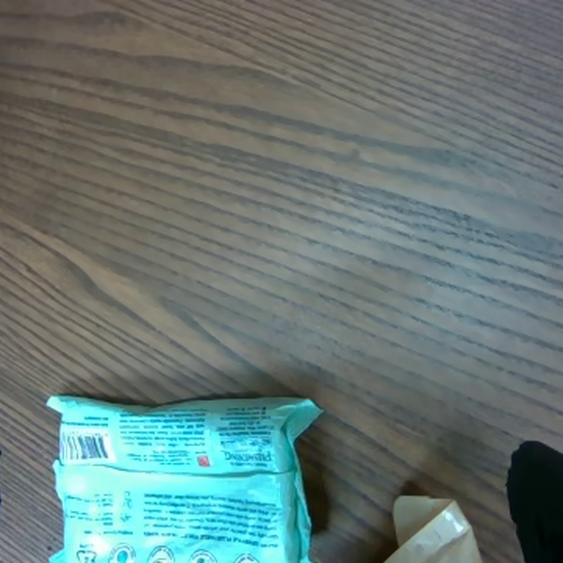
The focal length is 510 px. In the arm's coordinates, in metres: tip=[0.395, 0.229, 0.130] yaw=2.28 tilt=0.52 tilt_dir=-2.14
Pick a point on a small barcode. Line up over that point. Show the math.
Small barcode: pixel (83, 448)
Spot straight below the gripper: (315, 376)
Error right in the picture ≈ -0.102 m
Error up in the picture ≈ -0.033 m
Picture right, in the arm's axes = (cos(yaw), sin(yaw)) = (cos(2.28), sin(2.28)) = (-0.651, 0.759)
Picture up, in the arm's axes = (-sin(yaw), cos(yaw)) = (-0.759, -0.651)
Move = error right * picture right + error up * picture up = -0.102 * (-0.651, 0.759) + (-0.033) * (-0.759, -0.651) = (0.091, -0.056) m
Goal = tip + move = (0.395, 0.229) + (0.091, -0.056) = (0.486, 0.173) m
Distance to move = sqrt(0.091^2 + (-0.056)^2) = 0.107 m
Lined up before the move (within 0.02 m)? 0.107 >= 0.02, so no
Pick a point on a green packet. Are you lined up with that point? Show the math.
Green packet: pixel (186, 479)
Spot straight below the gripper: (315, 376)
Error right in the picture ≈ -0.051 m
Error up in the picture ≈ -0.042 m
Picture right, in the arm's axes = (cos(yaw), sin(yaw)) = (cos(2.28), sin(2.28)) = (-0.651, 0.759)
Picture up, in the arm's axes = (-sin(yaw), cos(yaw)) = (-0.759, -0.651)
Move = error right * picture right + error up * picture up = -0.051 * (-0.651, 0.759) + (-0.042) * (-0.759, -0.651) = (0.065, -0.011) m
Goal = tip + move = (0.395, 0.229) + (0.065, -0.011) = (0.460, 0.218) m
Distance to move = sqrt(0.065^2 + (-0.011)^2) = 0.066 m
Lined up (within 0.02 m)? 0.066 >= 0.02, so no
